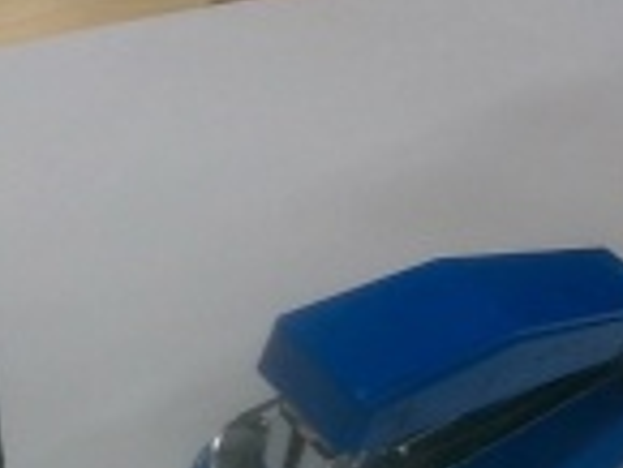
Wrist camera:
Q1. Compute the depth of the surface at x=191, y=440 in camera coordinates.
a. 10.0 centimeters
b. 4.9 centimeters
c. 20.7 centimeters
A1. c. 20.7 centimeters

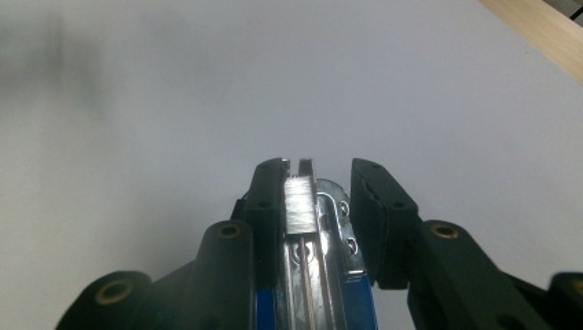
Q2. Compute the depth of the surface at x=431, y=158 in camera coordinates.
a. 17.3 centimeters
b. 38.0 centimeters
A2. a. 17.3 centimeters

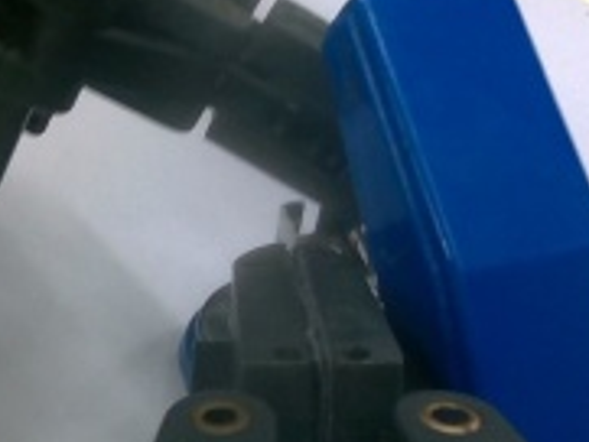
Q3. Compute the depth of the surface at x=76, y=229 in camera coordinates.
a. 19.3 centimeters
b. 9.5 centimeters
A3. a. 19.3 centimeters

